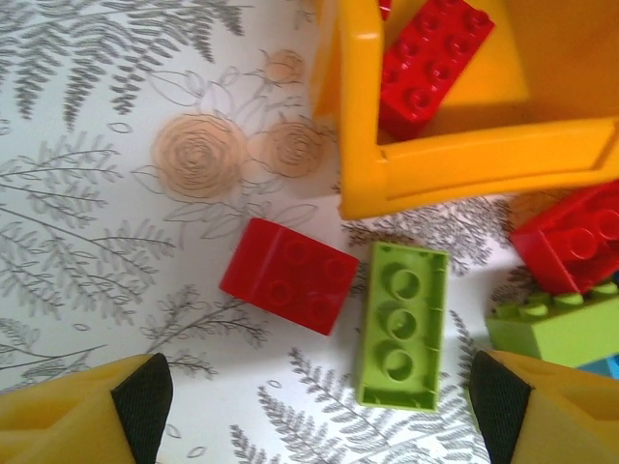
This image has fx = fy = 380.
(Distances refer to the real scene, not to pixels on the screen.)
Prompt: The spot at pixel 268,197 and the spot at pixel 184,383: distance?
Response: 8.3 centimetres or so.

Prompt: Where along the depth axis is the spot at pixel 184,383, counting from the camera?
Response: It's about 15.0 centimetres away.

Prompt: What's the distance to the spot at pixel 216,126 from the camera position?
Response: It's about 16.7 centimetres away.

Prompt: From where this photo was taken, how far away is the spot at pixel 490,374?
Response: I'd estimate 8.4 centimetres.

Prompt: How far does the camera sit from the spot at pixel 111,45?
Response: Close to 16.7 centimetres.

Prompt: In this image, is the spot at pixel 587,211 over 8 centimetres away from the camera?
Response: Yes

